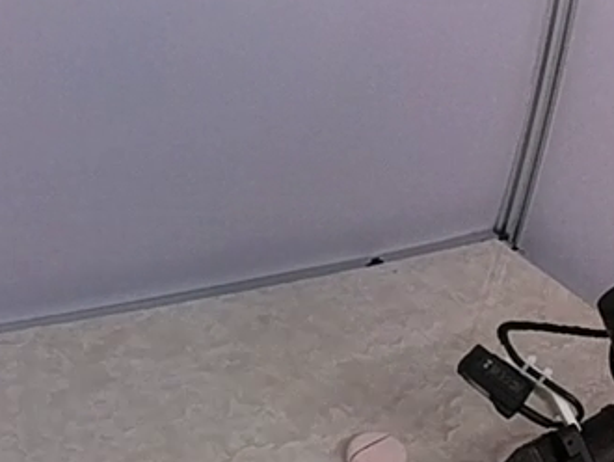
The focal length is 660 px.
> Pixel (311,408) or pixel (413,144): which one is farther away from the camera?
pixel (413,144)
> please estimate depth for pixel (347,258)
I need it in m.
0.831
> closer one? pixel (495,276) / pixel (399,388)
pixel (399,388)
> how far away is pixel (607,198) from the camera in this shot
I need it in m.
0.820
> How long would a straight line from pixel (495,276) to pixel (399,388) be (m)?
0.277
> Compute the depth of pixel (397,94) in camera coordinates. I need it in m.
0.751
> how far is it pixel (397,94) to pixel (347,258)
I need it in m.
0.215
